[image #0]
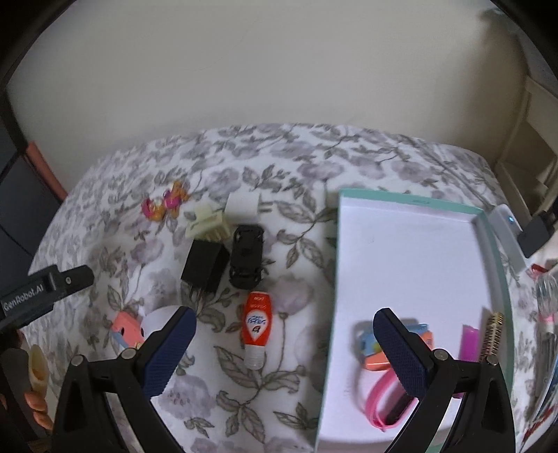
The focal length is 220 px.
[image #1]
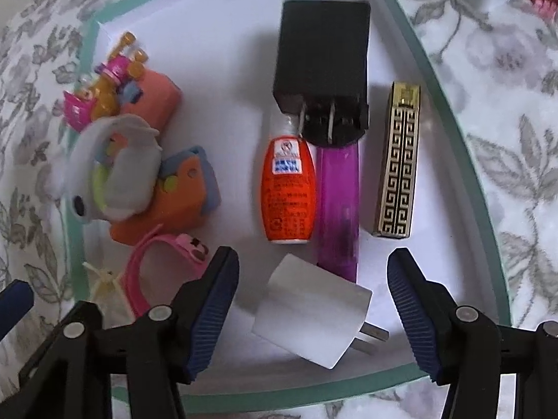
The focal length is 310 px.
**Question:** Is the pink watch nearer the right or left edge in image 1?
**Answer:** left

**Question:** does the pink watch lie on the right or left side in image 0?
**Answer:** right

